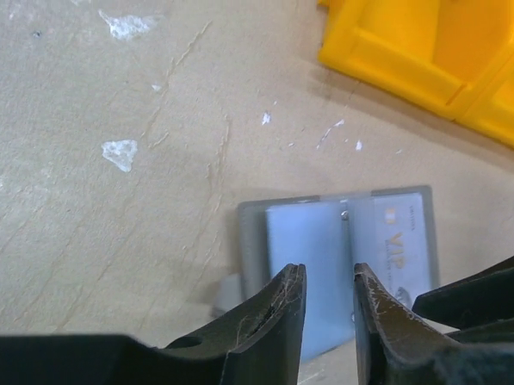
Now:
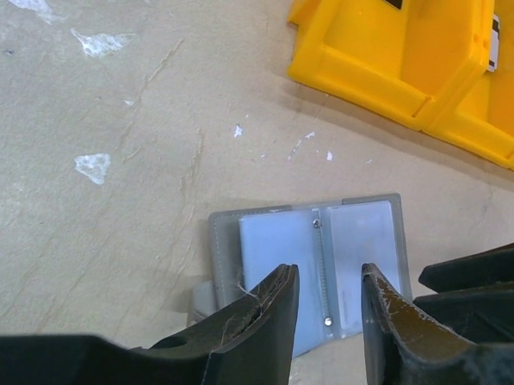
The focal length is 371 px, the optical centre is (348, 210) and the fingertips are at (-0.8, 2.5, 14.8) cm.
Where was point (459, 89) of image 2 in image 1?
[497, 75]
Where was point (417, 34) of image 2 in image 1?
[451, 16]
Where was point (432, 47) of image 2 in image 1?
[469, 31]
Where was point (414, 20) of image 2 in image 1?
[448, 2]
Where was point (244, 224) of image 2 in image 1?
[272, 215]
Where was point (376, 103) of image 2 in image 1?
[408, 90]
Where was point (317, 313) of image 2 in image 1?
[344, 308]
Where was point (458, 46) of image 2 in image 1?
[497, 28]
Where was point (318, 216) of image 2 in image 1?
[346, 208]
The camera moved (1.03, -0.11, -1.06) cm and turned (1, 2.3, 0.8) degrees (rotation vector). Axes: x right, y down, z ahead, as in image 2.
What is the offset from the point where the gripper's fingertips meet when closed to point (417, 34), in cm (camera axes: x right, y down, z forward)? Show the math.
Same point in image 1: (451, 16)
Lens distortion: small
Corrected for the turn = (451, 16) rotated by (-1, -2.3, -0.8) degrees = (432, 25)
Parallax in x = 432 - 417 = 15 px
Pixels from centre = 432 - 348 = 84 px
Depth = (focal length * move right - pixels from centre * move ahead) / parallax = (371 * 1.03 - 84 * (-1.06)) / 15 = (382.13 - (-89.04)) / 15 = 471.17 / 15 = 31.4 cm
Right of the camera = (x - centre x) * depth / focal length = (417 - 348) * 31.4 / 371 = 5.8 cm
Down from the camera = (y - centre y) * depth / focal length = (34 - 210) * 31.4 / 371 = -14.9 cm
From the fingertips = (right, down, depth) - fingertips = (5.8, -14.9, 31.4) - (-0.8, 2.5, 14.8) = (6.6, -17.4, 16.6) cm
Between the fingers? no
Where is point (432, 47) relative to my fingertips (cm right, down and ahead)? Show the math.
Same point in image 1: (469, 31)
Lens distortion: small
Corrected for the turn = (469, 31) rotated by (-1, -2.3, -0.8) degrees = (449, 39)
Parallax in x = 449 - 432 = 17 px
Pixels from centre = 449 - 348 = 101 px
Depth = (focal length * move right - pixels from centre * move ahead) / parallax = (371 * 1.03 - 101 * (-1.06)) / 17 = (382.13 - (-107.06)) / 17 = 489.19 / 17 = 28.8 cm
Right of the camera = (x - centre x) * depth / focal length = (432 - 348) * 28.8 / 371 = 6.5 cm
Down from the camera = (y - centre y) * depth / focal length = (47 - 210) * 28.8 / 371 = -12.7 cm
From the fingertips = (right, down, depth) - fingertips = (6.5, -12.7, 28.8) - (-0.8, 2.5, 14.8) = (7.3, -15.2, 14.0) cm
Between the fingers? no
